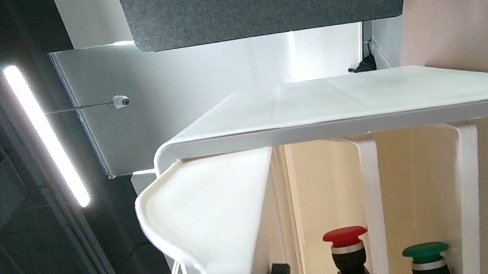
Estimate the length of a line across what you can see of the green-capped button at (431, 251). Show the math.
Actual size: about 3.5 cm
Endpoints: (406, 256), (448, 248)
Size in the image = sqrt((448 - 406)^2 + (256 - 248)^2) = 43 px
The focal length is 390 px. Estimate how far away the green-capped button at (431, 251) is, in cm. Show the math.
Distance from the camera = focal length * actual size / size in the image = 390 * 3.5 / 43 = 31.7 cm
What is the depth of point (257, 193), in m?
0.170
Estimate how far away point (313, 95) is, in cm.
36.8
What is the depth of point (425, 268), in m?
0.320
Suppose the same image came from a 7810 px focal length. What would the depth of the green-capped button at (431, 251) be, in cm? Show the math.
Distance from the camera = focal length * actual size / size in the image = 7810 * 3.5 / 43 = 635.7 cm
